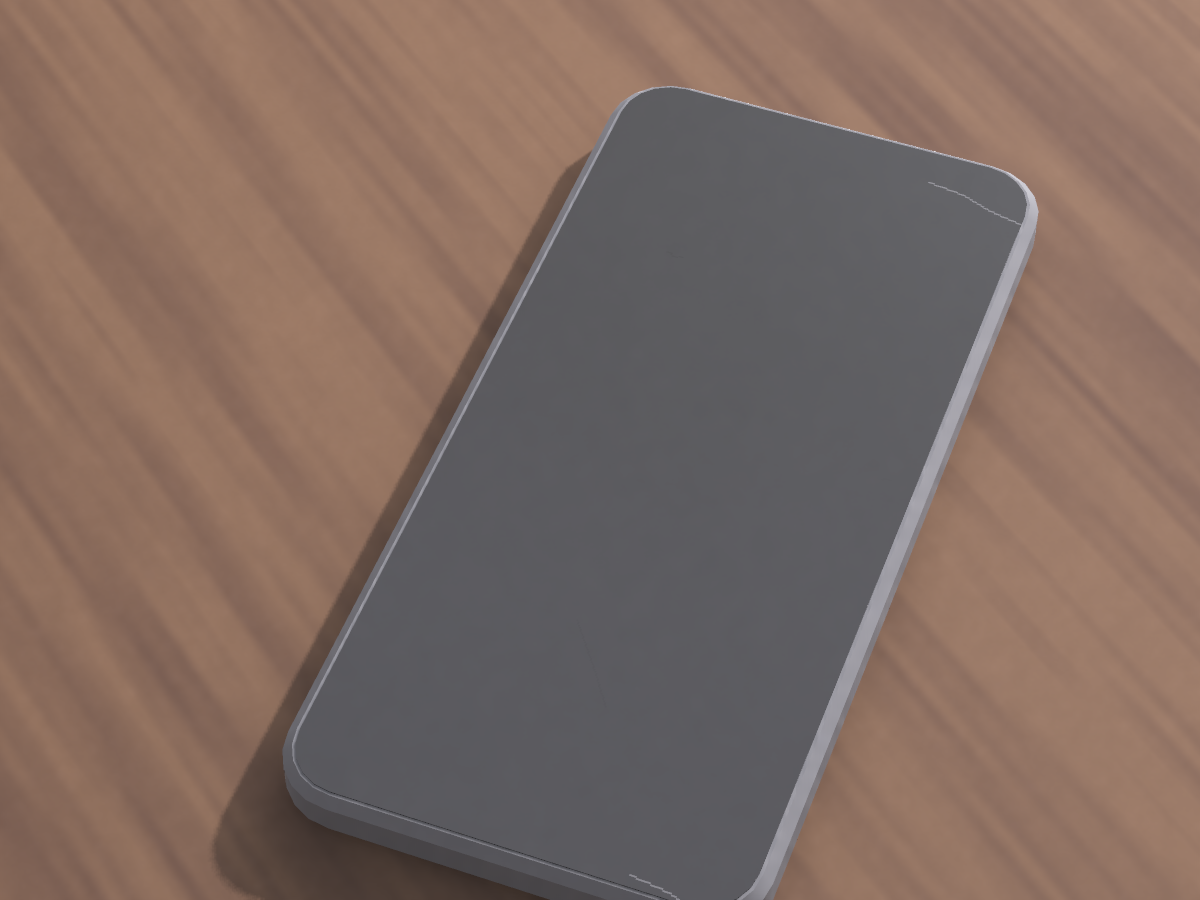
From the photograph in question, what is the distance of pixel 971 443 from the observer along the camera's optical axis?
20.17 inches

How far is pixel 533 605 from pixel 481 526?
0.017m

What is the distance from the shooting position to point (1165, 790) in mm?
472

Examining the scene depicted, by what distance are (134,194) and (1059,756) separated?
18.4cm

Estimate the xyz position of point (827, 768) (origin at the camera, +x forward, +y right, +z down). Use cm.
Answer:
(47.5, 3.3, 4.6)

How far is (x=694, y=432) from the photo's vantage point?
504 millimetres

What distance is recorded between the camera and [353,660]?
47.8 cm

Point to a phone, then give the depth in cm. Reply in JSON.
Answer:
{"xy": [668, 510], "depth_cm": 49.4}

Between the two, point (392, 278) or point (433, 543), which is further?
point (392, 278)

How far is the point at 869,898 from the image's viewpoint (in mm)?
461

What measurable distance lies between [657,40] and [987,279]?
0.083 metres

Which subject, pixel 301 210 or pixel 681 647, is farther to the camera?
pixel 301 210

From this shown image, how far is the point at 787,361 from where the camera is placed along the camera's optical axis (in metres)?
0.513

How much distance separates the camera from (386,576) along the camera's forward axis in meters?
0.487

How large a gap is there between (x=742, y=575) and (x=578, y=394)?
4.3 cm

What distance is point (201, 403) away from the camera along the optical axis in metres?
0.520

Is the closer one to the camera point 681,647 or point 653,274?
point 681,647

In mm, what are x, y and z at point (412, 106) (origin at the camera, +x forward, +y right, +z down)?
(560, -32, -59)
